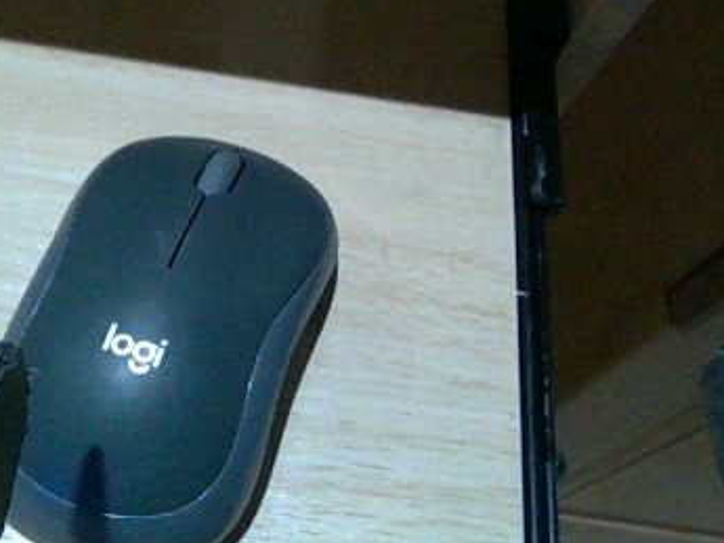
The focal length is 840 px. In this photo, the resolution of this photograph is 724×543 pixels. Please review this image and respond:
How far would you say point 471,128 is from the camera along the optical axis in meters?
0.23

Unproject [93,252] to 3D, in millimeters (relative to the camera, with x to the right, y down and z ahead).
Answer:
(-55, -4, 169)

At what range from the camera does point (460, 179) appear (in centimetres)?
22.5

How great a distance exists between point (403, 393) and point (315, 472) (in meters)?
0.03

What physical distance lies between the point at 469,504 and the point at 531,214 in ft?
0.25

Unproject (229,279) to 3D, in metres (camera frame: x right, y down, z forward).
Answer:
(-0.027, 0.002, 0.169)

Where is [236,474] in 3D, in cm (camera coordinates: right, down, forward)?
(-2.4, 3.8, 15.9)

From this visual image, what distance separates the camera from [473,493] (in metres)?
0.19

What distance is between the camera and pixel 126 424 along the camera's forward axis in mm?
152

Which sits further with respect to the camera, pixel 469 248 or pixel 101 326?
pixel 469 248

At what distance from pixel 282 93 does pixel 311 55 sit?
16 millimetres

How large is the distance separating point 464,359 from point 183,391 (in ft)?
0.25

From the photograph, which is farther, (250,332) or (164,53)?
(164,53)

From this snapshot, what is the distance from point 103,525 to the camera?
14.8 cm

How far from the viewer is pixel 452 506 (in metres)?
0.19

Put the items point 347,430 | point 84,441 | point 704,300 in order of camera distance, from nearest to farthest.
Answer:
point 84,441, point 347,430, point 704,300

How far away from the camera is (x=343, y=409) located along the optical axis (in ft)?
0.63

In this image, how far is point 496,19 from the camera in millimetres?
250

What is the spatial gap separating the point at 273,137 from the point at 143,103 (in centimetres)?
3.6

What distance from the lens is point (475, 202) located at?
22.4 cm

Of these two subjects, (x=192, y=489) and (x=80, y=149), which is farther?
(x=80, y=149)

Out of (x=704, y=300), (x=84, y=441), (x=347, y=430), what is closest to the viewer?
(x=84, y=441)

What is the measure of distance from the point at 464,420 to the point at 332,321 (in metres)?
0.04
